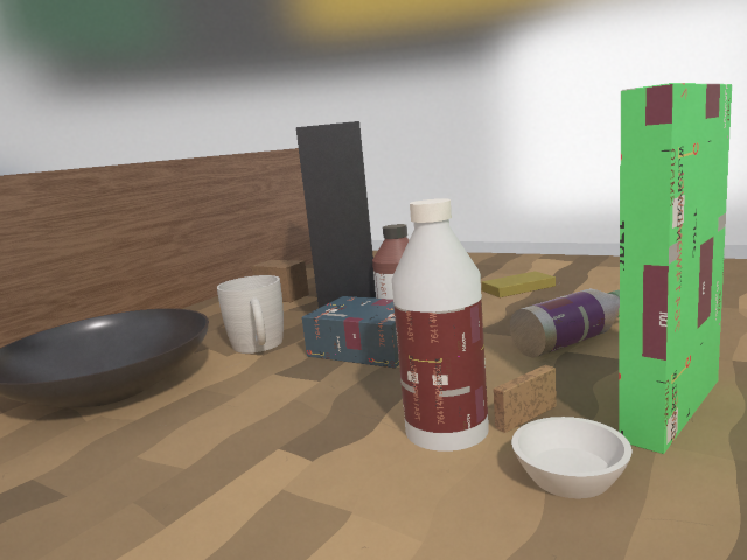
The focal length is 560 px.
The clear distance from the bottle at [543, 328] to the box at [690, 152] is 0.096 m.
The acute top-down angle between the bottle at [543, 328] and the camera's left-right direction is 29 deg.
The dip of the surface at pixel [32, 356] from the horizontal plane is 46 deg.
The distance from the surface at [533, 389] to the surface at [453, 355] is 0.092 m.
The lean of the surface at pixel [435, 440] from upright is 0 deg.
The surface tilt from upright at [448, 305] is 0 deg.
